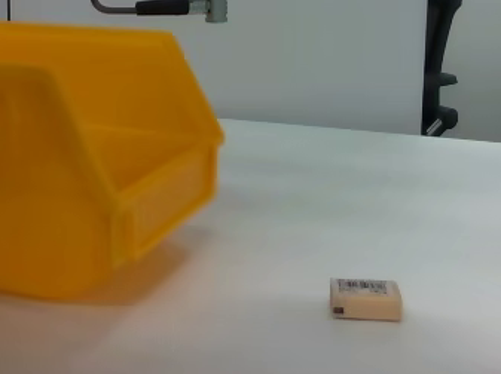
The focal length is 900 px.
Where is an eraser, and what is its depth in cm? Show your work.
Pixel: (373, 300)
Edge pixels: (330, 297), (401, 301)
Apparent size = √((401 - 330)² + (301 - 297)²) = 71 px
Real size ≈ 3.3 cm
Depth = focal length × real size / apparent size = 900 × 3.3 / 71 = 41.8 cm
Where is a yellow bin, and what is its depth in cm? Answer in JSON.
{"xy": [73, 137], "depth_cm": 41.1}
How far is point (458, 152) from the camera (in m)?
0.734
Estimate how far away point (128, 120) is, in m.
0.547
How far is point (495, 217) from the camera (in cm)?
58.2
